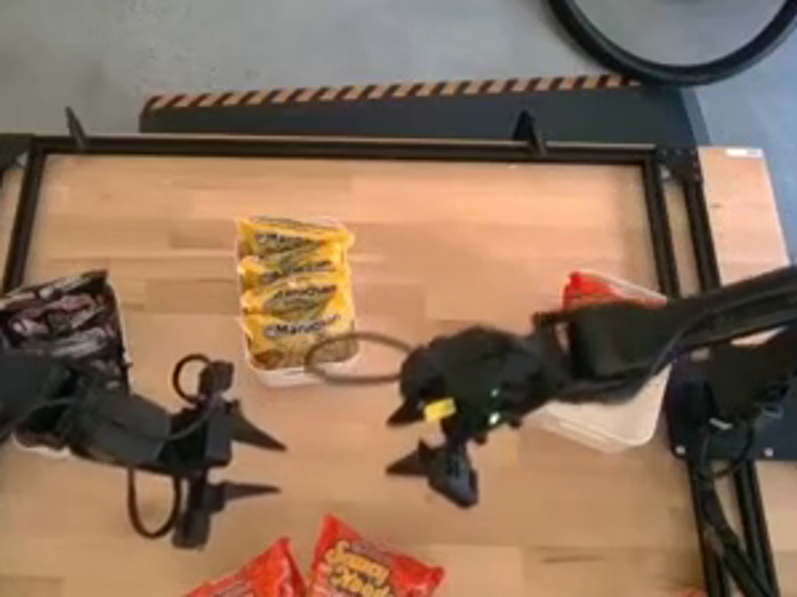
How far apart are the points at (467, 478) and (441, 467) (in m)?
0.031
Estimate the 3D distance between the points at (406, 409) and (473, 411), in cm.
10.7
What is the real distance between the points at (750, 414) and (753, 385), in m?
0.044
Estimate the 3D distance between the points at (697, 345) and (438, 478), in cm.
24.6
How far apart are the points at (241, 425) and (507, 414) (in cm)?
26.1
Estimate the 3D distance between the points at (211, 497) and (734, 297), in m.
0.496
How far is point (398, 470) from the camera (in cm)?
84.7
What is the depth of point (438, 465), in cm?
76.4
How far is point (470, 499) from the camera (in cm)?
76.9
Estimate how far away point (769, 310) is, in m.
0.675
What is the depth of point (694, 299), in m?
0.703
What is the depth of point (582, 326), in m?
0.729
